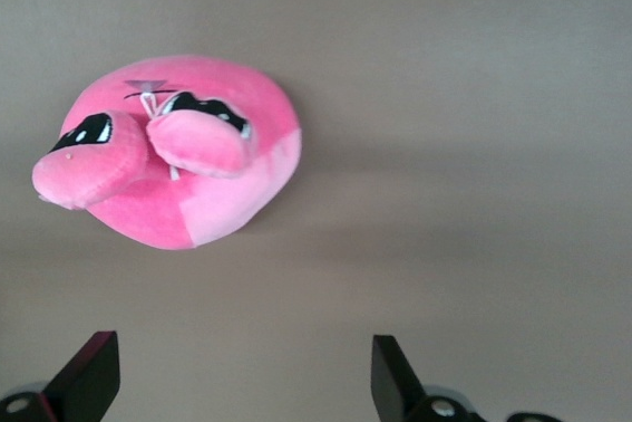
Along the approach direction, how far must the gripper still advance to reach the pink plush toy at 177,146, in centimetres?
approx. 5.9 centimetres
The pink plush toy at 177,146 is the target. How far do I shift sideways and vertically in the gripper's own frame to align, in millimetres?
38 millimetres to the left / 74 millimetres up
